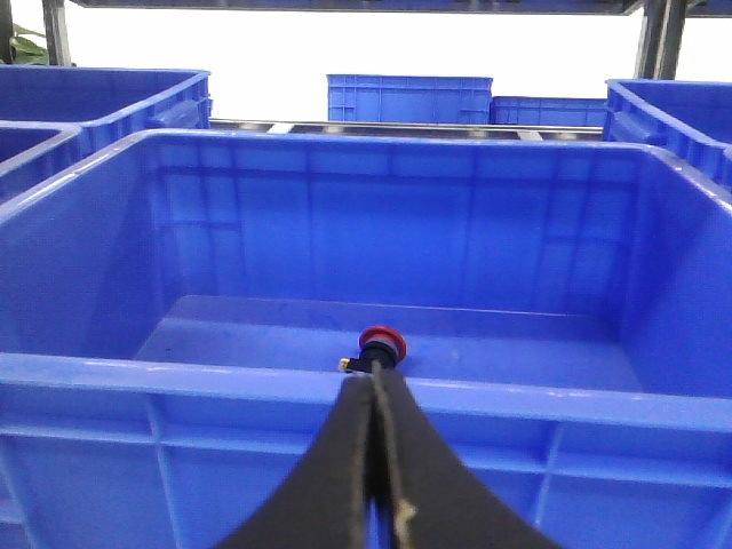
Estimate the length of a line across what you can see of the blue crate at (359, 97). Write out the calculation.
Physical span ≈ 42.4 cm
Edge pixels: (328, 97), (490, 101)
Span in the image = √((490 − 328)² + (101 − 97)²) = 162 px
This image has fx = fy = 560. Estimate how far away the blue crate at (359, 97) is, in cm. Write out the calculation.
Distance from the camera = focal length × physical span ÷ span in the image = 560 × 42.4 ÷ 162 = 146.6 cm
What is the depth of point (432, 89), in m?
1.470
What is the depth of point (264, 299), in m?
0.540
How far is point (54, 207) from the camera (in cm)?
35.5
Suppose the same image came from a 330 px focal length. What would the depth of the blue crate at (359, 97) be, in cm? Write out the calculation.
Distance from the camera = focal length × physical span ÷ span in the image = 330 × 42.4 ÷ 162 = 86.4 cm
